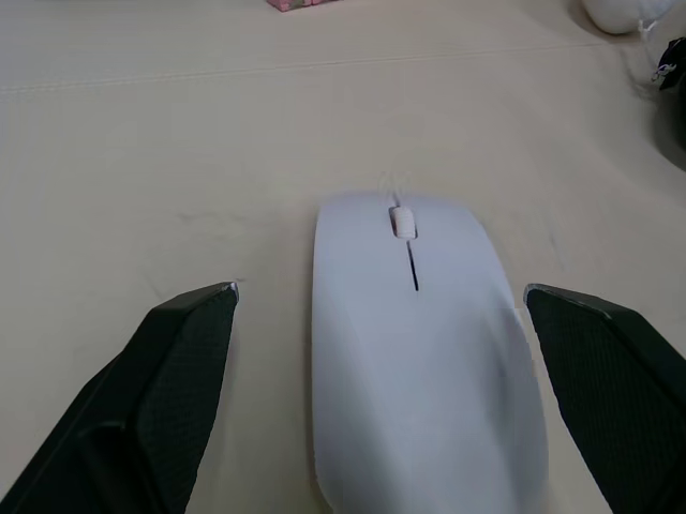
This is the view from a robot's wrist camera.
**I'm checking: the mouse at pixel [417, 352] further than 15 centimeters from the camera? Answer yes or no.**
No.

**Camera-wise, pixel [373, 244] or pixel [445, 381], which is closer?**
Pixel [445, 381].

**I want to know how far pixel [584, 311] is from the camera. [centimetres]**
Approx. 7.8 centimeters.

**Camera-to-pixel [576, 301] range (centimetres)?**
Approx. 8.2 centimeters.

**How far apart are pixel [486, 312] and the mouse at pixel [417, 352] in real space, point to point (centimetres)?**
Approx. 2.3 centimeters.

